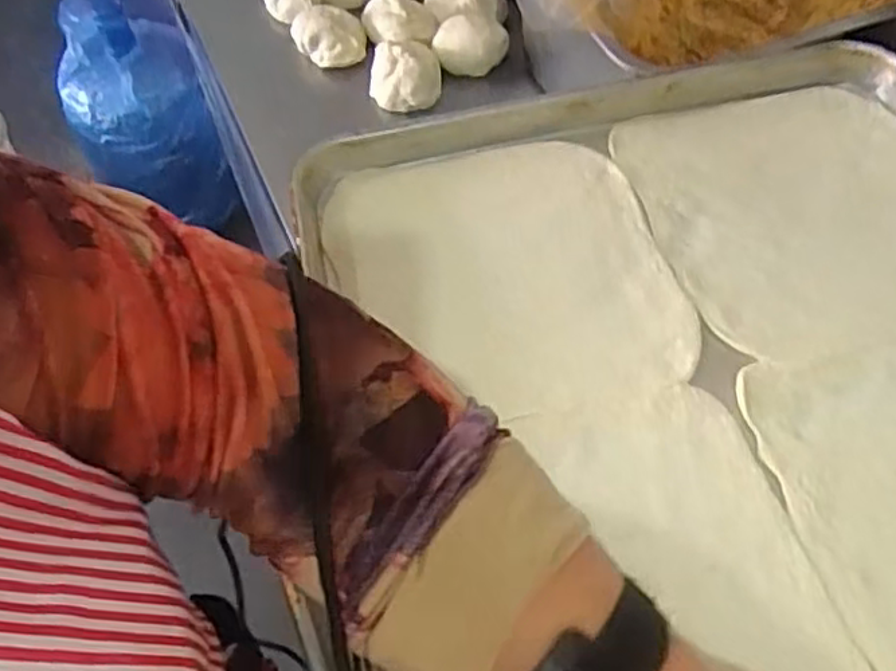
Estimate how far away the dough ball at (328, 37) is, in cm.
80.3
